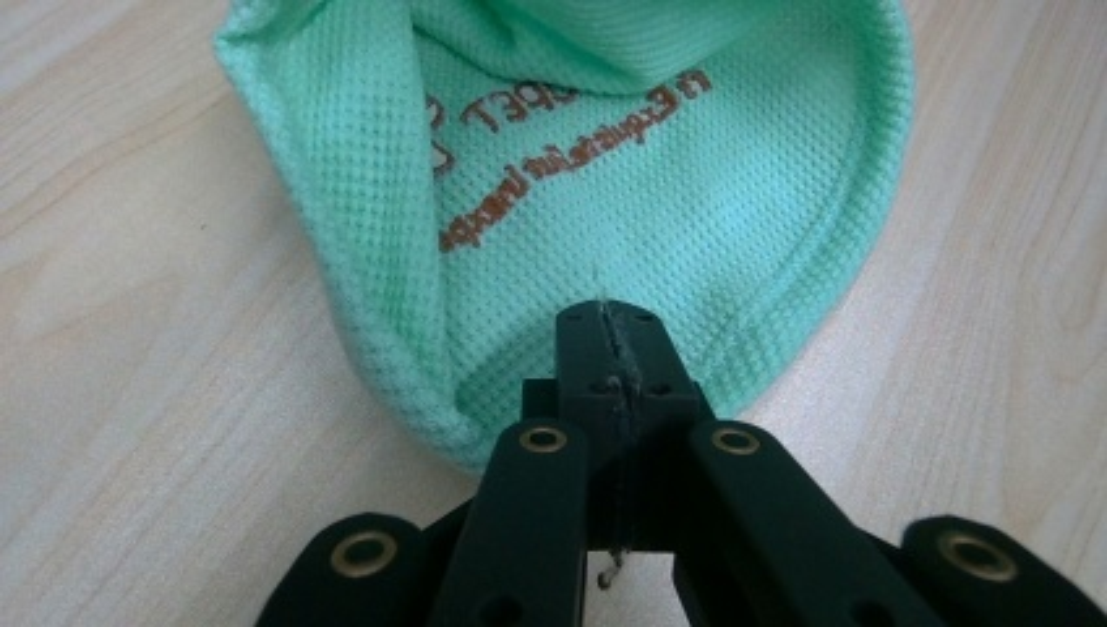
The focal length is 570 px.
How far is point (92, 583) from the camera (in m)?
0.091
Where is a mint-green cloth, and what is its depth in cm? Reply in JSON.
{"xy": [546, 152], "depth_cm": 10.4}
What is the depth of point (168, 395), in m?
0.101
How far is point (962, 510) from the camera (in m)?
0.116
